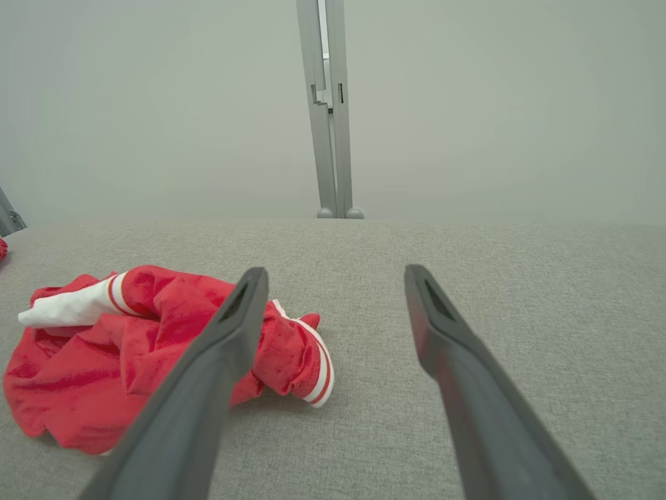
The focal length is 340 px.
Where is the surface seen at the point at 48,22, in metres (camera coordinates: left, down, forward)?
(0.605, -0.485, 0.683)

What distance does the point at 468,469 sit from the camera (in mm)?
65

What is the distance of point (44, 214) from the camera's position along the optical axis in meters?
0.987

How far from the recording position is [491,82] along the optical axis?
23.76 inches

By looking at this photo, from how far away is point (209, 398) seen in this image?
2.67 inches

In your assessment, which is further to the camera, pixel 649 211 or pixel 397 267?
pixel 649 211

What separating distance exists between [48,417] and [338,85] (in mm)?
644

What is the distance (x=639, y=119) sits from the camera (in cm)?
59.0

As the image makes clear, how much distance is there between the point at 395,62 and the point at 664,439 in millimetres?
618

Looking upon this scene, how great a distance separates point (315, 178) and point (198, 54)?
0.340m

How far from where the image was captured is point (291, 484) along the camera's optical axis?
20.0cm

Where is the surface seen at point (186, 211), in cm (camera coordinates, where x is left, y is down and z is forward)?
(38.1, -10.0, 88.3)

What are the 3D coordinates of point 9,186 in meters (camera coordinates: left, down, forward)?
(0.953, -0.187, 0.954)

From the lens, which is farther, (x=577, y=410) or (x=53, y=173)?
(x=53, y=173)

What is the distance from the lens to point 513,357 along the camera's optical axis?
0.260 m

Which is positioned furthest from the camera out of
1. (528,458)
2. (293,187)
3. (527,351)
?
(293,187)

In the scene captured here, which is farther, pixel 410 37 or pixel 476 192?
pixel 476 192

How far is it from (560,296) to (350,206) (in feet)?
1.725

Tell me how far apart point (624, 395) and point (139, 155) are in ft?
3.119

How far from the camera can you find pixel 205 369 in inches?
2.83

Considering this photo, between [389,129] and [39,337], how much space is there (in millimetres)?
625

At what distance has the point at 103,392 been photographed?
0.222m

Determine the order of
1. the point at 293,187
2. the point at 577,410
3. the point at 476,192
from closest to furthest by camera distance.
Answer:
the point at 577,410, the point at 476,192, the point at 293,187
